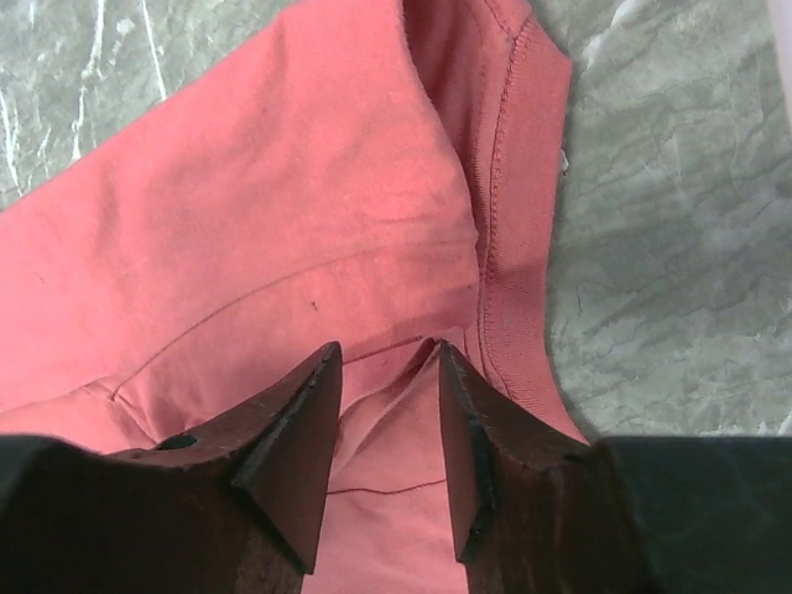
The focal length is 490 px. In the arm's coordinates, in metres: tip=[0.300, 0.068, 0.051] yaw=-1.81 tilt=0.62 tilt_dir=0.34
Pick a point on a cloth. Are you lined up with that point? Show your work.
Cloth: at (348, 186)
Where the gripper would land if lowered straight down: (423, 317)
Gap right in the image: about -0.028 m
Gap up in the image: about 0.045 m
Image right, in the arm's axes = (cos(yaw), sin(yaw)) = (cos(-1.81), sin(-1.81)) = (-0.237, -0.972)
Image up, in the arm's axes = (-sin(yaw), cos(yaw)) = (0.972, -0.237)
Move = gap right * image right + gap up * image up = -0.028 * (-0.237, -0.972) + 0.045 * (0.972, -0.237) = (0.050, 0.017) m
New position = tip + move = (0.300, 0.068) + (0.050, 0.017) = (0.350, 0.085) m
Distance to move = sqrt(0.050^2 + 0.017^2) = 0.053 m
Lined up (within 0.02 m)? 0.053 >= 0.02, so no
